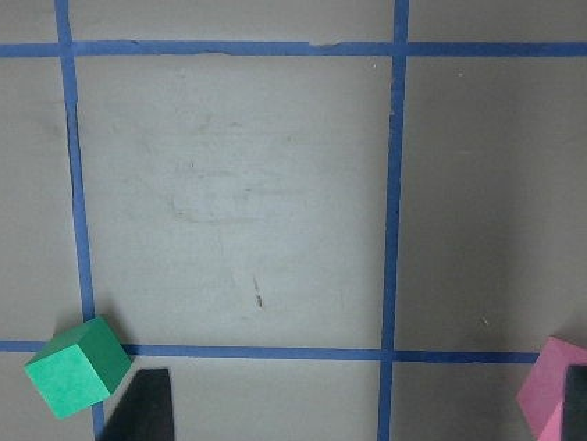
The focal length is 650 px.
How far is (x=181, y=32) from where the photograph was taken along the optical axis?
0.465 m

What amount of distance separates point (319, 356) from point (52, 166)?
254 millimetres

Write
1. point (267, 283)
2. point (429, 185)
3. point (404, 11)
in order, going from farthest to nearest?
1. point (267, 283)
2. point (429, 185)
3. point (404, 11)

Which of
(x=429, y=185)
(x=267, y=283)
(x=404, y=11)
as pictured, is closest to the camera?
(x=404, y=11)

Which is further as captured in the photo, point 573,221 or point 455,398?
point 455,398

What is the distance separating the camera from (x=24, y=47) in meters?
0.477

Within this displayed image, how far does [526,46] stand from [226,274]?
0.910 ft

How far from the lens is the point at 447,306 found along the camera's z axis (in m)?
0.503

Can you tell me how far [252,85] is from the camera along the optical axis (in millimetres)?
471

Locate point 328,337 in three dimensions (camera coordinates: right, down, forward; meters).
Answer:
(0.028, 0.093, 0.518)

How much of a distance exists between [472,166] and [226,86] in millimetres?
188

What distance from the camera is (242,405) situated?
54.0 cm

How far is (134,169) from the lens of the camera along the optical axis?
0.494 metres

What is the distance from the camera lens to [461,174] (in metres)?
0.475

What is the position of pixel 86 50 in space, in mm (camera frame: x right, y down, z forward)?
(-148, -122, 474)

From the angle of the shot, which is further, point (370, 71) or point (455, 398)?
point (455, 398)

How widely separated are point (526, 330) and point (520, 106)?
174 millimetres

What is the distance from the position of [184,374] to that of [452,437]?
0.744ft

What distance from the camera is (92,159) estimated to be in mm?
495

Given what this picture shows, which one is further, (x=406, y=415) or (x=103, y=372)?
(x=406, y=415)

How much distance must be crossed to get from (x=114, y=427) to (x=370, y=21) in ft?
1.271

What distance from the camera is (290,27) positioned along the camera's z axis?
1.503ft

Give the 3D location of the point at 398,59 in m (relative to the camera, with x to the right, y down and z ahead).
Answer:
(0.074, -0.114, 0.457)
